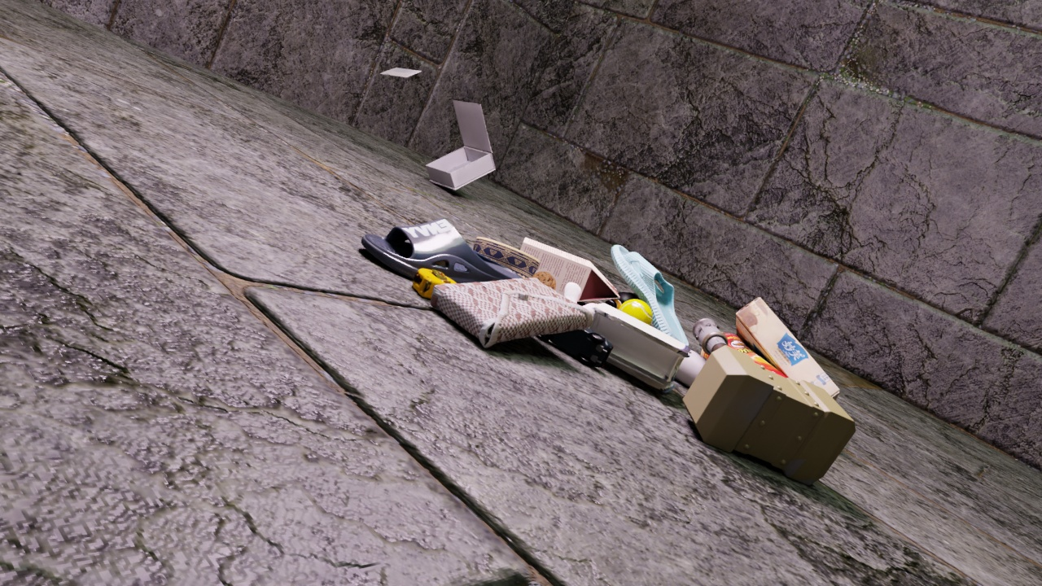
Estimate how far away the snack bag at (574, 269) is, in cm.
144.5
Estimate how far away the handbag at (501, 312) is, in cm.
94.5
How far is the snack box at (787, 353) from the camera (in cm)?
131.0
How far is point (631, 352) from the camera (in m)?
1.065
